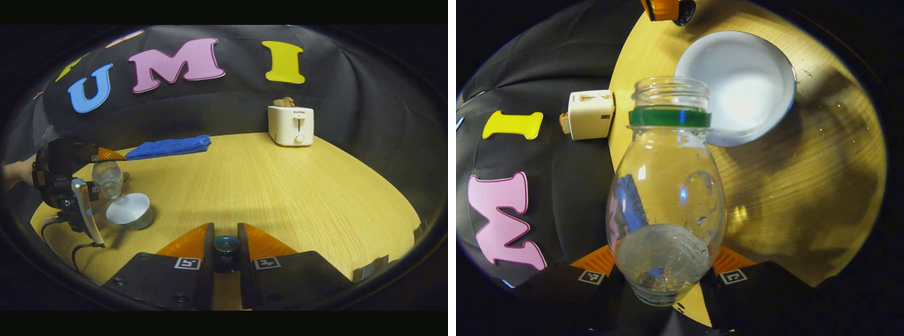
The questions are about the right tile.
Query: How far off is point (684,137) from whoever took this picture? Use centimetres. Return JSON.
Result: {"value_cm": 6.8}
Query: Calculate the distance from point (670,83) to point (768,217). Use centimetres. Return JSON.
Result: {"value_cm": 14.4}
Query: What is the distance between the camera and point (687,193)? Use centimetres. Return JSON.
Result: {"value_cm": 6.6}
Query: Tell me the depth offset from point (670,83) to point (591,226). Use centimetres. Return JSON.
Result: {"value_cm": 28.8}
Query: What's the z-distance of point (543,123) from the camera? Use centimetres. Return JSON.
Result: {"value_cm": 33.9}
Query: What's the distance from my viewpoint to point (768,217)? Use centimetres. Return JSON.
Result: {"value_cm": 11.7}
Query: Distance of point (591,226) relative to point (567,73)? Use centimetres. Return JSON.
Result: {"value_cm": 65.4}
Query: Camera distance of point (567,73)? Use centimetres. Return JSON.
Result: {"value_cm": 34.0}
